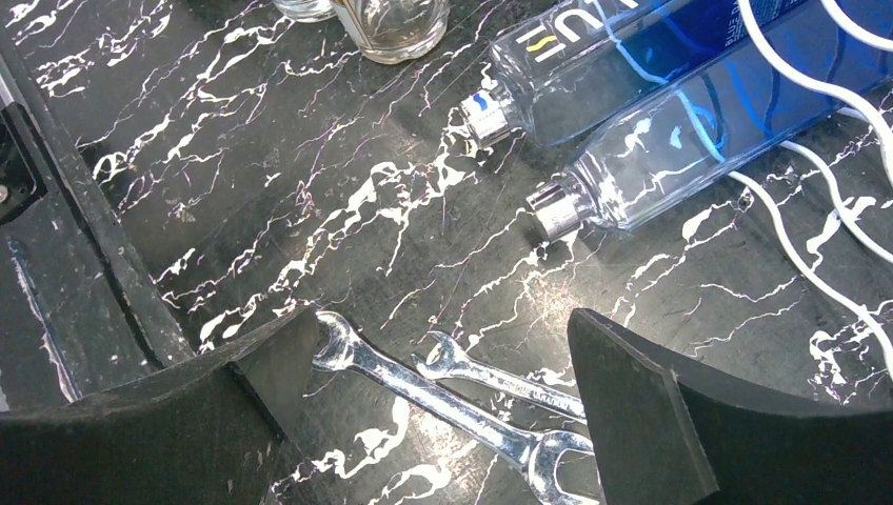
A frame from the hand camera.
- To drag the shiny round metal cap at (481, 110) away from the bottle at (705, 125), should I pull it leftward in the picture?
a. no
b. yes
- b. yes
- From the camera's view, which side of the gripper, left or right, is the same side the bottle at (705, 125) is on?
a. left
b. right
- b. right
